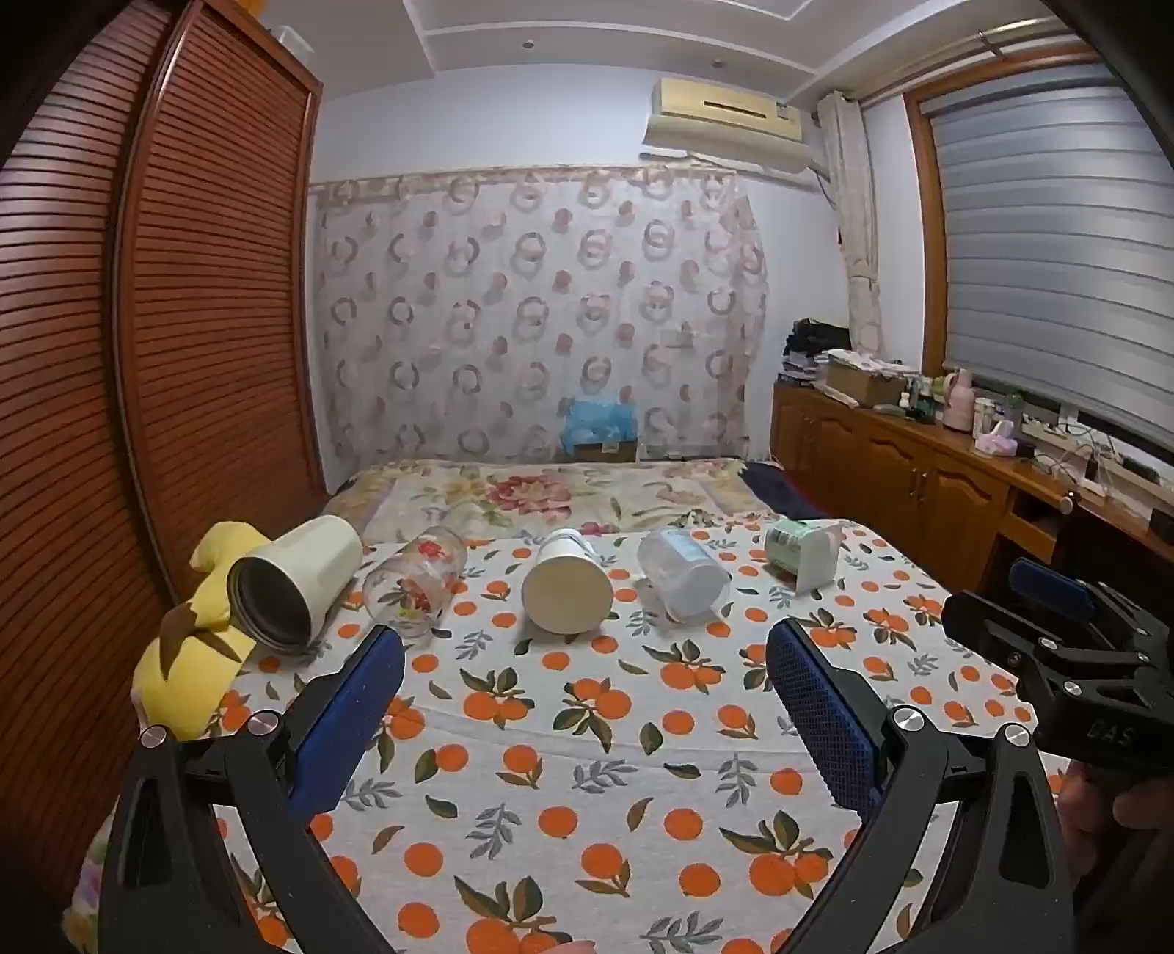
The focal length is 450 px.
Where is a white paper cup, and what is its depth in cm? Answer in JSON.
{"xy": [569, 588], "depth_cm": 34.0}
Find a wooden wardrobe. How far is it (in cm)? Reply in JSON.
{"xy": [218, 425], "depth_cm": 73.9}
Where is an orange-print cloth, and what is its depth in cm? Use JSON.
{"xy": [621, 787], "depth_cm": 22.0}
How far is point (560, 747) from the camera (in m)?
0.248
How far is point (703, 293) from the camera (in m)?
2.061
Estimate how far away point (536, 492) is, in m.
1.373
